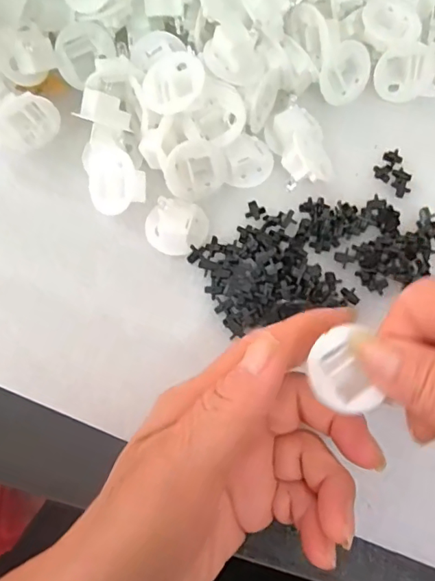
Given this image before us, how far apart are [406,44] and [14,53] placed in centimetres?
20.6

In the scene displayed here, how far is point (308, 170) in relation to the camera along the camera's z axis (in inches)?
10.37

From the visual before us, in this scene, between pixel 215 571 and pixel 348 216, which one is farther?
pixel 348 216

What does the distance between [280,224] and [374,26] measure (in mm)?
118

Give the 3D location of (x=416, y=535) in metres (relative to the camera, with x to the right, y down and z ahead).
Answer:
(0.091, 0.112, 0.216)

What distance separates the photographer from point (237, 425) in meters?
0.167

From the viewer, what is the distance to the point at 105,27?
0.899ft

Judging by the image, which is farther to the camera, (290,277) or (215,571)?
(290,277)

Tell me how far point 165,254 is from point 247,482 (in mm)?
123

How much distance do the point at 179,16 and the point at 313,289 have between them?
6.30 inches

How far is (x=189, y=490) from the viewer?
16.1cm

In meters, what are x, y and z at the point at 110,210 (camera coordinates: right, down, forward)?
(-0.055, -0.041, 0.266)

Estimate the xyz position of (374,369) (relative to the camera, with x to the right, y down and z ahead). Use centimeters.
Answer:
(5.7, 2.9, 17.7)

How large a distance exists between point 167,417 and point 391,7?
253mm

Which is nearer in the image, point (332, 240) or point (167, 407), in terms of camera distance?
point (167, 407)

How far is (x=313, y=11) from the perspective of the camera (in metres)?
0.275

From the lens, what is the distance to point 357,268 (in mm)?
258

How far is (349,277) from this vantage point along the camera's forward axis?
25.6 cm

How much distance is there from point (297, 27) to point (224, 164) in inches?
3.61

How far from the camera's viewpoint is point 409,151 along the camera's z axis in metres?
0.284

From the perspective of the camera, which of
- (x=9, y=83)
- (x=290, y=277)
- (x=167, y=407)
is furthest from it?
(x=9, y=83)

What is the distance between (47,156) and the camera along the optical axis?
0.284m

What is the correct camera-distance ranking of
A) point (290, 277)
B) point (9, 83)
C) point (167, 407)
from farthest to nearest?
point (9, 83)
point (290, 277)
point (167, 407)
